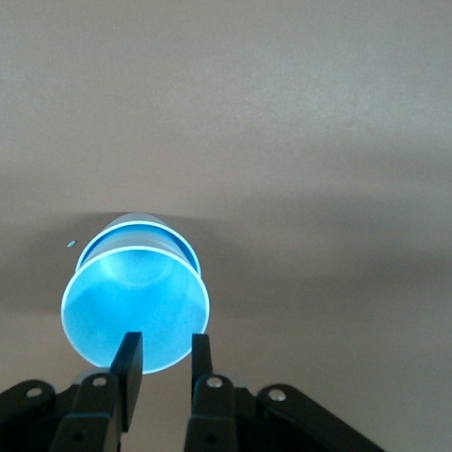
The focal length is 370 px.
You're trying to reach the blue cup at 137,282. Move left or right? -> Hmm, left.
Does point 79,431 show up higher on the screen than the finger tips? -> No.
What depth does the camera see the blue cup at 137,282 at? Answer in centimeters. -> That's 29.9 cm.
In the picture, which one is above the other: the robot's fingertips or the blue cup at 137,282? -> The blue cup at 137,282 appears above the robot's fingertips in the picture.
